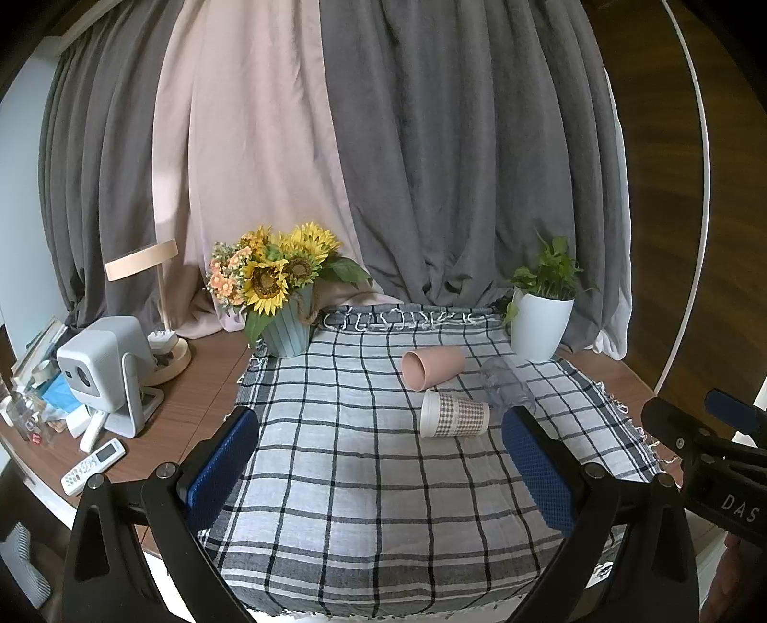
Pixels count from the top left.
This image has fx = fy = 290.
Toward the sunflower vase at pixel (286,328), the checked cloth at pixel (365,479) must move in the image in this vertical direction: up.
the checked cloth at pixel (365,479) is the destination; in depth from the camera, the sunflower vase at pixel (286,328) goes closer
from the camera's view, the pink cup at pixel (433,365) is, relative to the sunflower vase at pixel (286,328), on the right.
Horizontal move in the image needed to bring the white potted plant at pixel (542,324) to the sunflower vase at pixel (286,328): left.
